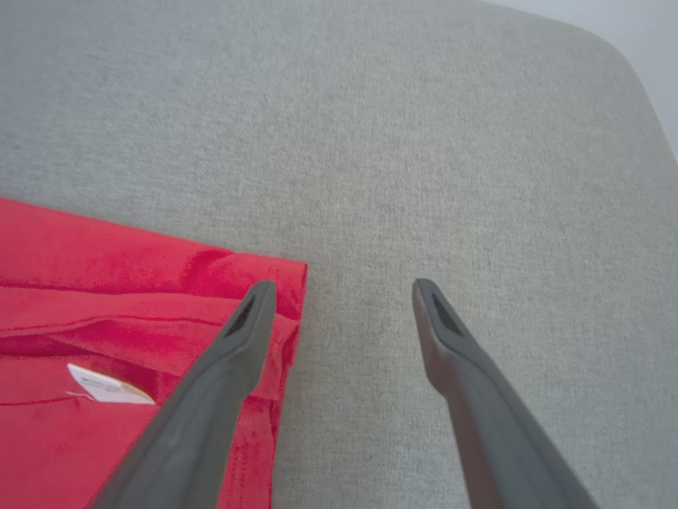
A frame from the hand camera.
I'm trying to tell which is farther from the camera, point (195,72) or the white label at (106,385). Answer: Point (195,72).
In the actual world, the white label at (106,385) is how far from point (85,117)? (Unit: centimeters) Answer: About 15.6 centimeters.
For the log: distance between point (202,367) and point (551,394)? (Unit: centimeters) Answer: About 19.8 centimeters.
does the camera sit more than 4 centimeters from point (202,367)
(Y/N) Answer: Y.
